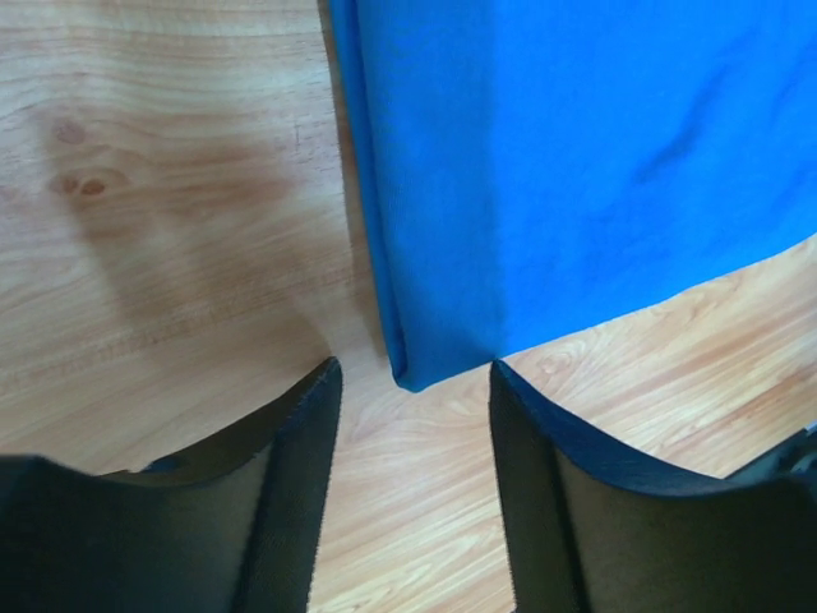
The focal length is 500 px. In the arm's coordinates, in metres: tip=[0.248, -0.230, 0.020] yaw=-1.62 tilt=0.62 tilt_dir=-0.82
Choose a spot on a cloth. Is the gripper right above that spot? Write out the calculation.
Cloth: pixel (571, 162)
Where the gripper would land: (410, 376)
Offset right in the picture ≈ 0.049 m
Offset up in the picture ≈ 0.060 m
Picture right, in the arm's axes = (cos(yaw), sin(yaw)) = (cos(-1.62), sin(-1.62)) = (-0.049, -0.999)
Picture up, in the arm's axes = (-sin(yaw), cos(yaw)) = (0.999, -0.049)
Move = offset right * picture right + offset up * picture up = 0.049 * (-0.049, -0.999) + 0.060 * (0.999, -0.049) = (0.058, -0.052) m
Goal = tip + move = (0.248, -0.230) + (0.058, -0.052) = (0.306, -0.282) m
Length of the move = sqrt(0.058^2 + (-0.052)^2) = 0.078 m
Lined up (within 0.02 m)? 0.078 >= 0.02, so no
